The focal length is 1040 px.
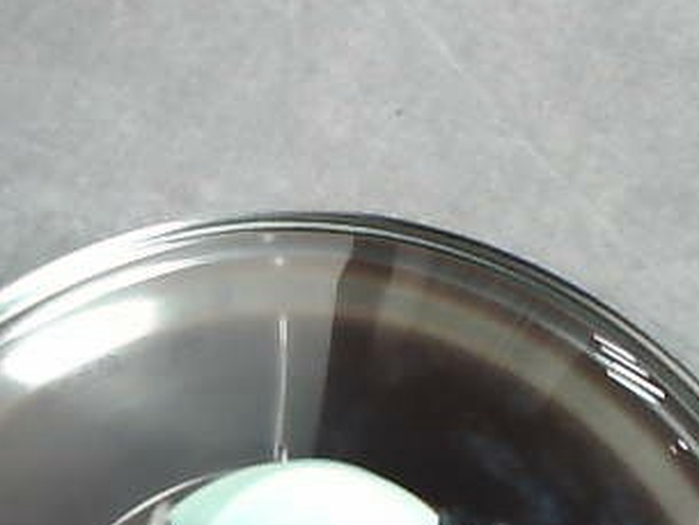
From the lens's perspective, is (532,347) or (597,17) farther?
(597,17)

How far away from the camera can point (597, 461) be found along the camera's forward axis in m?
0.17

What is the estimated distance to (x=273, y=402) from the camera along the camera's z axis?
178mm

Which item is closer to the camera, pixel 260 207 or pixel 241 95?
pixel 260 207

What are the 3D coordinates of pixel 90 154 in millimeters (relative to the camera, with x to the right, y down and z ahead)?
(-91, -38, 364)

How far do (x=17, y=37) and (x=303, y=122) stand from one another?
0.11 meters

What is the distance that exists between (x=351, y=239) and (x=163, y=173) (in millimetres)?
196

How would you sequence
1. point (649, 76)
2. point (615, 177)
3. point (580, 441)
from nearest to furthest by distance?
1. point (580, 441)
2. point (615, 177)
3. point (649, 76)

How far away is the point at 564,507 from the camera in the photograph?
16.5 centimetres

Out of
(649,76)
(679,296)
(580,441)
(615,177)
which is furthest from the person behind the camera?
(649,76)

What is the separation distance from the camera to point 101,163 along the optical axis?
36.2cm

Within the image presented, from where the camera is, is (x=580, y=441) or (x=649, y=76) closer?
(x=580, y=441)

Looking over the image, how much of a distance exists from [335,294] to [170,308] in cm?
2.8

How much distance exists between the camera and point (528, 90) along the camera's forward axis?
1.290 ft

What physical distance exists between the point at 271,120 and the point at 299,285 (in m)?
0.21

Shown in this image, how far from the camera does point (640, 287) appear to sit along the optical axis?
35.2 cm

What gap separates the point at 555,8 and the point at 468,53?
44 mm

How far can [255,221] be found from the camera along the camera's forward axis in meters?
0.18

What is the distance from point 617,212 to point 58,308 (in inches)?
9.63

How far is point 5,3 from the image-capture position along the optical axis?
397 millimetres

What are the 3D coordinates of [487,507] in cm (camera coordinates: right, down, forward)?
(2.2, 4.0, 16.8)

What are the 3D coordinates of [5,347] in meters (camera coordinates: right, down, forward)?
(-0.055, 0.014, 0.166)

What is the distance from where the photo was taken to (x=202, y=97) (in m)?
0.38
